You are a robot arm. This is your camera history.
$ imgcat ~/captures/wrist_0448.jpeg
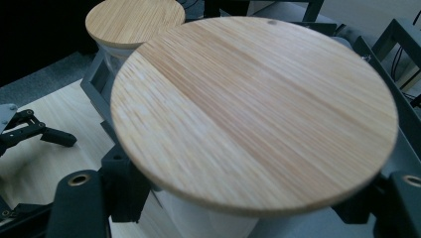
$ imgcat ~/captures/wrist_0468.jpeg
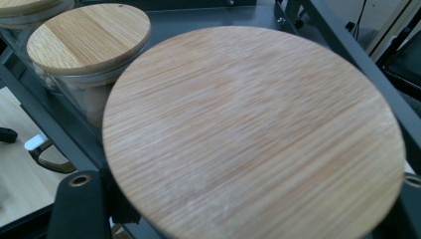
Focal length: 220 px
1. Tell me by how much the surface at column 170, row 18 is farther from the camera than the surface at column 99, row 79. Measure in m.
0.162
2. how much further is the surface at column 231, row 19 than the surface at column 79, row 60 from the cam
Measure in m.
0.166
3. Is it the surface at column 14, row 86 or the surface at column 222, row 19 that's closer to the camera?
surface at column 14, row 86
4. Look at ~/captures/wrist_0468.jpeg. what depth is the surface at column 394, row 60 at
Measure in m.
0.733
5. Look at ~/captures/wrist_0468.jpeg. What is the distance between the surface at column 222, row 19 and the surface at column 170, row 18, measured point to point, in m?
0.065
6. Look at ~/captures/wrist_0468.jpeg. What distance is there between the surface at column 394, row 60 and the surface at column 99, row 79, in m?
0.946
